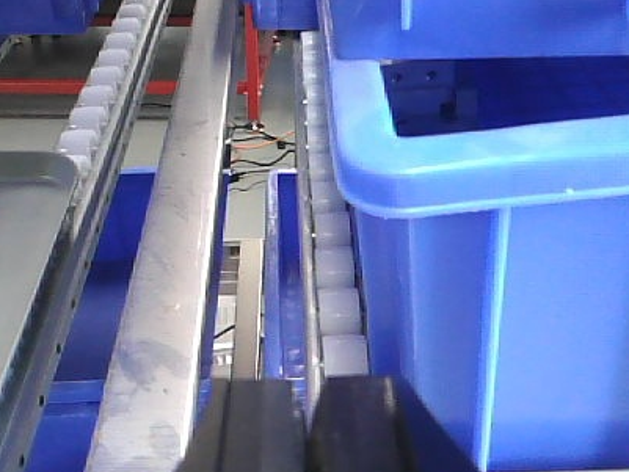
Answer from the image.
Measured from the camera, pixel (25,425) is 0.357 m away.
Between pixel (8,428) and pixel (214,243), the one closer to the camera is pixel (8,428).
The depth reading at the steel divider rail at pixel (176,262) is 0.390 m.
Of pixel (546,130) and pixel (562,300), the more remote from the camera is pixel (562,300).
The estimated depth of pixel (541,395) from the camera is 0.278 m.
